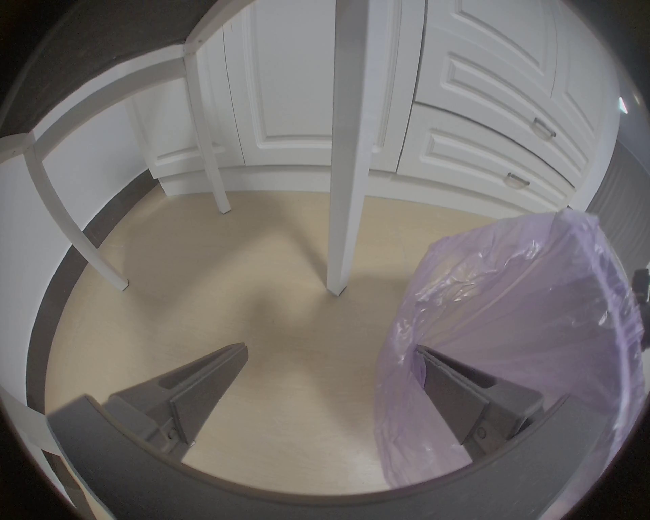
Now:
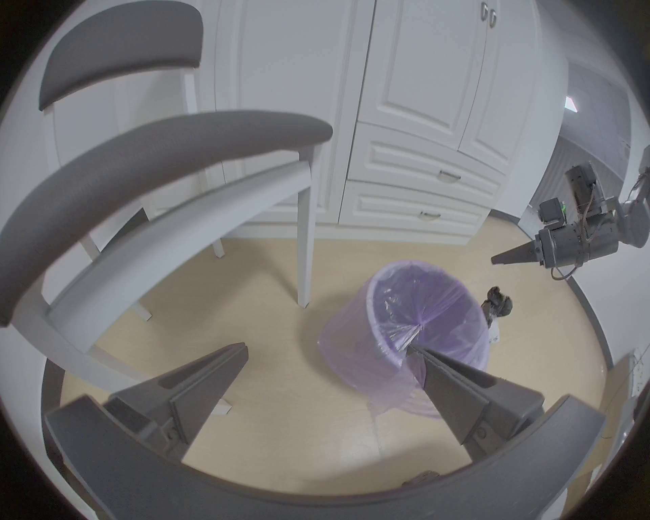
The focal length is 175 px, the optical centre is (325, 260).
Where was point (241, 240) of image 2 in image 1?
[255, 193]
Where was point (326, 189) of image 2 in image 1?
[382, 114]
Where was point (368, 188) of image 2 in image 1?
[445, 121]
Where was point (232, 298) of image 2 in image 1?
[224, 268]
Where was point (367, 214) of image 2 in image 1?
[439, 162]
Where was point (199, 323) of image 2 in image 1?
[174, 300]
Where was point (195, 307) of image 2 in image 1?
[176, 277]
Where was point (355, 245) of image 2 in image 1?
[418, 210]
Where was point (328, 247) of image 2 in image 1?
[379, 207]
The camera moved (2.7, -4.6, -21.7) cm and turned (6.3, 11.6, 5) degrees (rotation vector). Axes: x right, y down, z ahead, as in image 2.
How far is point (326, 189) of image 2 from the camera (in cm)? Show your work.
Same point in image 1: (382, 114)
Lens distortion: too large to triangulate
Depth by eye ≈ 56.7 cm
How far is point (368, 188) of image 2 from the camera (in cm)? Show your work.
Same point in image 1: (445, 121)
Lens distortion: too large to triangulate
Depth by eye ≈ 57.8 cm
